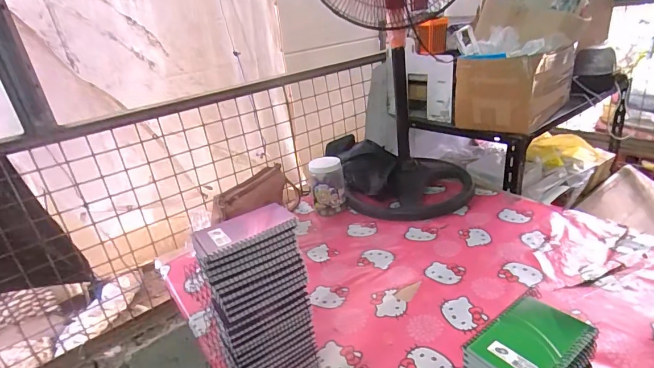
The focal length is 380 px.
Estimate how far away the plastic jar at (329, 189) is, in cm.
114.1
